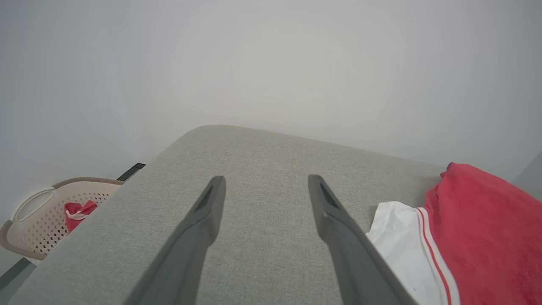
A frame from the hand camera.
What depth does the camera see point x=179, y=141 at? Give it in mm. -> 427 mm
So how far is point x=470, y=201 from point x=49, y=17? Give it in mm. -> 904 mm
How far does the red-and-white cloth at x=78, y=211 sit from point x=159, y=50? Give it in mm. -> 488 mm
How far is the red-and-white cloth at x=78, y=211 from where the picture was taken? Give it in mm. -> 527 mm
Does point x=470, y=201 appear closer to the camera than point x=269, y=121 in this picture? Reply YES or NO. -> YES
